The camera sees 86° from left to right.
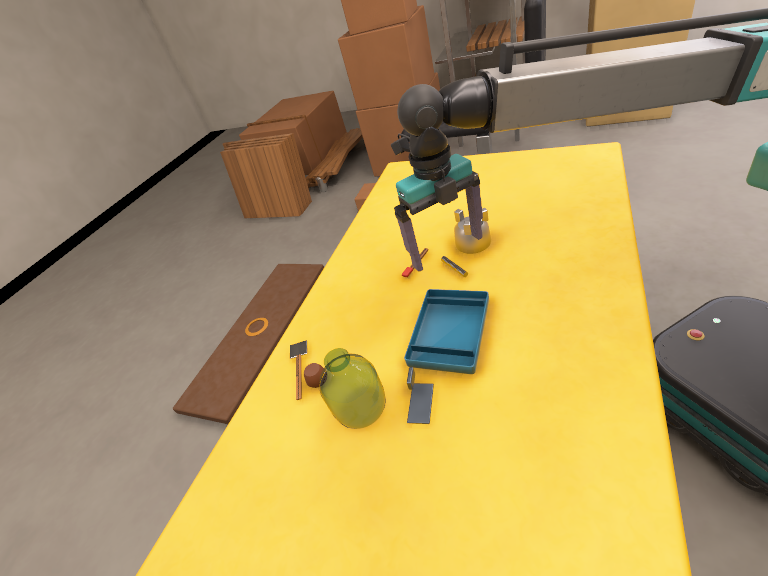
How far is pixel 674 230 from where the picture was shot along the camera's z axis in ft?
6.92

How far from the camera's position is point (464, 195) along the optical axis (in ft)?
4.42

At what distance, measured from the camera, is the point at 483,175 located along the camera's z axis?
1.41 metres

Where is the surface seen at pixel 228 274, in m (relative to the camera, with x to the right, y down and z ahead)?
(-1.089, -0.095, 2.866)

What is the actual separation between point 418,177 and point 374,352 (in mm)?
431

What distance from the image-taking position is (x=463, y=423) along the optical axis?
2.504 ft

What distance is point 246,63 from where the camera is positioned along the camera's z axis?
4.87 metres

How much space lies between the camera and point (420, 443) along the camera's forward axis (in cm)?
75.5

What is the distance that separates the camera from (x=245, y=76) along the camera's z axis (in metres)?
4.99

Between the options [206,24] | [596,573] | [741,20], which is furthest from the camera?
[206,24]

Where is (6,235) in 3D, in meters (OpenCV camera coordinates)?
(-3.371, -0.469, 3.652)

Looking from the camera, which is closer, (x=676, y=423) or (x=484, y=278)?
(x=484, y=278)

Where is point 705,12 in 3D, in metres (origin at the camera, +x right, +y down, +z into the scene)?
(2.621, -2.246, 3.335)

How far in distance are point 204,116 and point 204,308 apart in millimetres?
4065

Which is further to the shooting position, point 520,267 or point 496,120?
point 520,267

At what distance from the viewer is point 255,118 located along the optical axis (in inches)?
211.02

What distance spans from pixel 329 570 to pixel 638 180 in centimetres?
270.6

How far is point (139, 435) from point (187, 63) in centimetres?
487.1

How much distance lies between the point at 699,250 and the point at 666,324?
1.750 feet

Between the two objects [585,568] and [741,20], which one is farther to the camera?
[741,20]

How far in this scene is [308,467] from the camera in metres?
0.78

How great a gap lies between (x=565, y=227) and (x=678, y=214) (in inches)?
61.26

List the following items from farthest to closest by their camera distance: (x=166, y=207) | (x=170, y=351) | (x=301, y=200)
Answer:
(x=166, y=207) > (x=301, y=200) > (x=170, y=351)
